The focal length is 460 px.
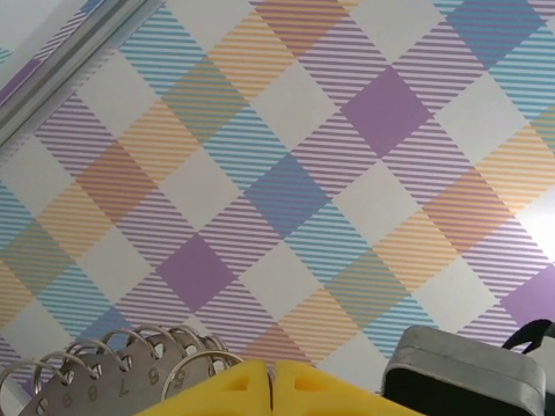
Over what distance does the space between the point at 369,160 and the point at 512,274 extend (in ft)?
0.843

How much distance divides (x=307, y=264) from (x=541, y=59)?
0.409 m

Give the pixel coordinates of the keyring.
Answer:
(67,414)

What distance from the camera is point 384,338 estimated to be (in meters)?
0.665

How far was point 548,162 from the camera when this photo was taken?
0.610 meters

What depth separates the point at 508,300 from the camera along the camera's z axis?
643 mm

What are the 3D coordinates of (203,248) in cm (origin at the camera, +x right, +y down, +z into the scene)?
(-10.8, 5.9, 66.2)

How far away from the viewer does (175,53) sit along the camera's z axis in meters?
0.624

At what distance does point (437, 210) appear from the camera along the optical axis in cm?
63.1

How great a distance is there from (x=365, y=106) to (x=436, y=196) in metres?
0.157

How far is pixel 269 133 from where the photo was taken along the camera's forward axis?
0.632 metres

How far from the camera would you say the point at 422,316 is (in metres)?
0.656

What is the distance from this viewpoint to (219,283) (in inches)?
26.33

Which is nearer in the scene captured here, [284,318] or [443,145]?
[443,145]

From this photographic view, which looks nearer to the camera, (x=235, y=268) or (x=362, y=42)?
(x=362, y=42)

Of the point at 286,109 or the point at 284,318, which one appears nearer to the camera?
the point at 286,109

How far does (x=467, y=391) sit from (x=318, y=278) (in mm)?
531

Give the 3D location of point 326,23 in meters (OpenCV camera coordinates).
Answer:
(0.064, -0.244, 0.605)
